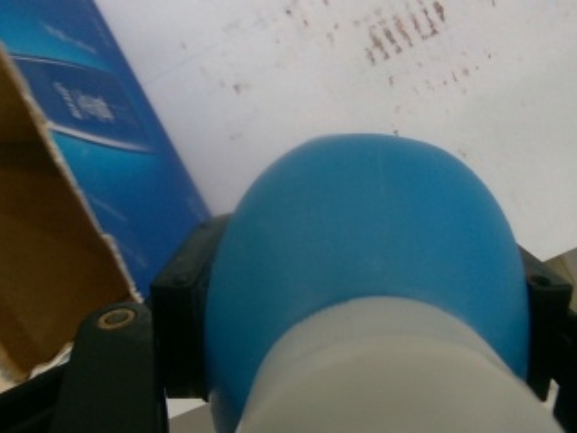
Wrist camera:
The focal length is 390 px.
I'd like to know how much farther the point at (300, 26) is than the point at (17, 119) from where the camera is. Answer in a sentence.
From the camera, the point at (300, 26) is more distant than the point at (17, 119) by 5.6 cm.
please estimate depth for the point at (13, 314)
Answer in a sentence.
The distance from the camera to the point at (13, 314) is 23.8 cm.
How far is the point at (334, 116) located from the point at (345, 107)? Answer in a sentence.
A straight line from the point at (334, 116) to the point at (345, 107) would be 1.2 cm long.
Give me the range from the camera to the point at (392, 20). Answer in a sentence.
Relative to the camera, the point at (392, 20) sits at a depth of 31.8 cm.
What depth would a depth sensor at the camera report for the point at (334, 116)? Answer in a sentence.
From where the picture was taken, the point at (334, 116) is about 33.4 cm away.
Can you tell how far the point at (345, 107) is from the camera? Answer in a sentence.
The point at (345, 107) appears at a camera distance of 33.2 cm.
